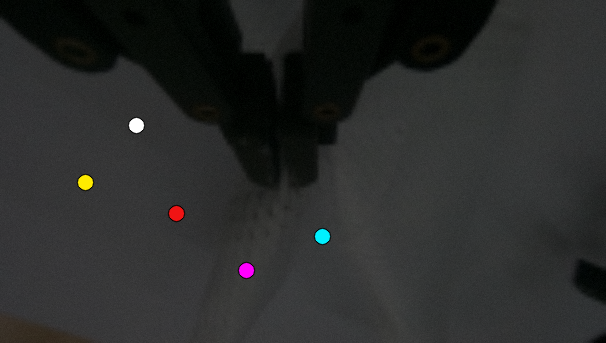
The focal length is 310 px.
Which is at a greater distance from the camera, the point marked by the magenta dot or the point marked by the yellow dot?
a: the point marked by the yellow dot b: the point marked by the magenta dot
a: the point marked by the yellow dot

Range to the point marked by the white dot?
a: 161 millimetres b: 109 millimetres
a: 161 millimetres

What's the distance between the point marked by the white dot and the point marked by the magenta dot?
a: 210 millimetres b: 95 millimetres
b: 95 millimetres

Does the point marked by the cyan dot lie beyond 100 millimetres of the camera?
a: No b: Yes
b: Yes

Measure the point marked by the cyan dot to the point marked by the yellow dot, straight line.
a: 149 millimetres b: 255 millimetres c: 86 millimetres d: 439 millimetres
a: 149 millimetres

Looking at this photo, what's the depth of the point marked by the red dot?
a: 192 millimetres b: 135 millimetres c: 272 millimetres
a: 192 millimetres

